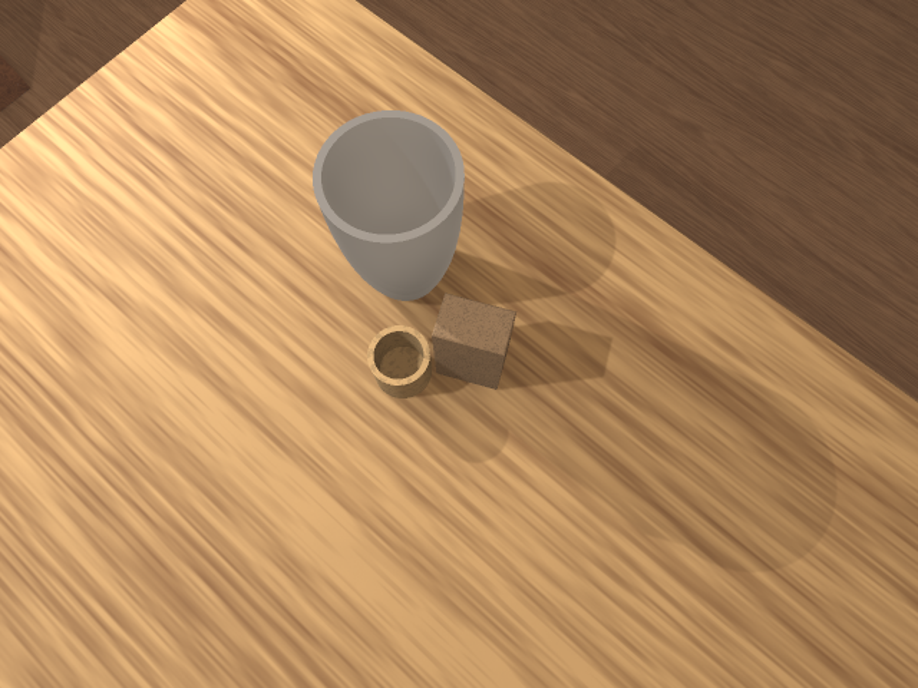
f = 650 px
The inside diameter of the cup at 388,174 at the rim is 0.07 meters.
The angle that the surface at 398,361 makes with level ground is 0°.
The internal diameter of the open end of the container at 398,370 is 0.03 meters.
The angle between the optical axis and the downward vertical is 18°.
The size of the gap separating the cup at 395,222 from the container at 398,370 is 0.02 meters.
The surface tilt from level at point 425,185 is 84°.
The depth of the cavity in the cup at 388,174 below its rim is 0.11 meters.
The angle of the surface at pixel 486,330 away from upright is 90°.
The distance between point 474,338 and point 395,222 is 0.13 meters.
